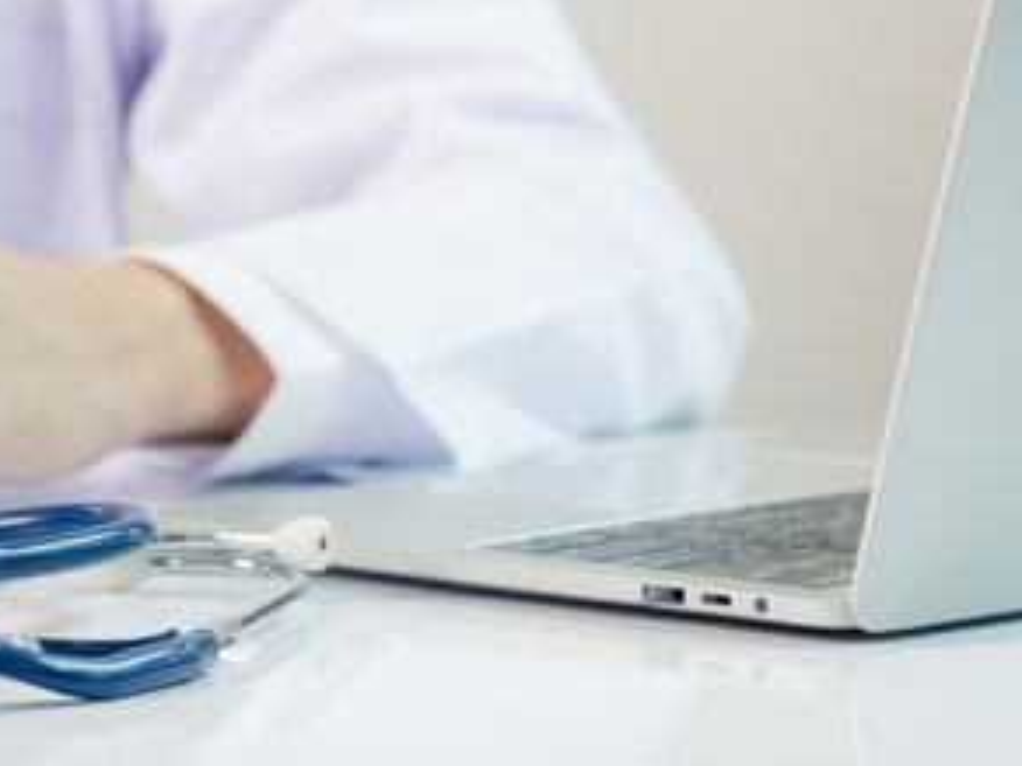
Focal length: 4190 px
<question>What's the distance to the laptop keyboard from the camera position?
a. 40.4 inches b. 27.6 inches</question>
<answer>a. 40.4 inches</answer>
